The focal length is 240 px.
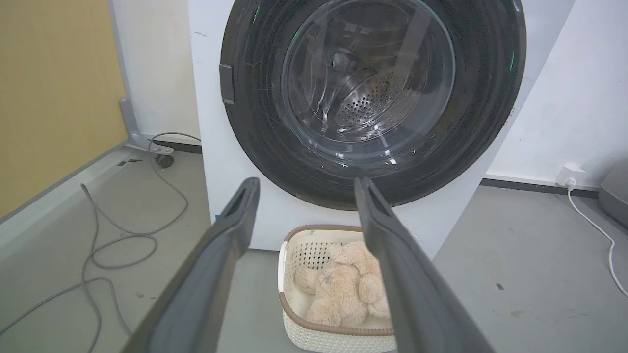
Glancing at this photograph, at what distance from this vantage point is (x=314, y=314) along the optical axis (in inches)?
19.28

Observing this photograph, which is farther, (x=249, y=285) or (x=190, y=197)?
(x=190, y=197)

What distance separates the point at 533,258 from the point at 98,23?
1.692m

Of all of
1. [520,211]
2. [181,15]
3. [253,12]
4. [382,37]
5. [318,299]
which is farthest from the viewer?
[520,211]

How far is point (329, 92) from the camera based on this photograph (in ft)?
1.591

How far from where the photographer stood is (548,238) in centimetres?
88.4

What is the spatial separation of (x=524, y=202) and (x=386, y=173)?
3.338 ft

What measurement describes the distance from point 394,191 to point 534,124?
3.172 feet

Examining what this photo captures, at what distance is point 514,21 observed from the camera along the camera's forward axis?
1.079 feet

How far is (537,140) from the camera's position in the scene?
1039 mm

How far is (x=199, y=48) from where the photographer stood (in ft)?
1.302

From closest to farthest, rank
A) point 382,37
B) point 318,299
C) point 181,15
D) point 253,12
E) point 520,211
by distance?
point 253,12
point 382,37
point 318,299
point 181,15
point 520,211

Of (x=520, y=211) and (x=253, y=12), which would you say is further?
(x=520, y=211)

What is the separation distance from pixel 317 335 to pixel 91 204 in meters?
0.853

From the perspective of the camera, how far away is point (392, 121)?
503mm

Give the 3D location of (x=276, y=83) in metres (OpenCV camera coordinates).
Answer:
(-0.066, -0.161, 0.438)

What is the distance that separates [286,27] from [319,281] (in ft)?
1.712

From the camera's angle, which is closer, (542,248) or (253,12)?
(253,12)

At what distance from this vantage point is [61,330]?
1.514 feet

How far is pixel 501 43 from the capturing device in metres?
0.357

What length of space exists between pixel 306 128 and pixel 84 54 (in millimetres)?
825

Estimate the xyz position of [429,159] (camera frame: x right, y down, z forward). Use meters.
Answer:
(0.232, -0.024, 0.476)

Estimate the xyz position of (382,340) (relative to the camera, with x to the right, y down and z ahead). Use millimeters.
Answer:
(127, 306, 426)
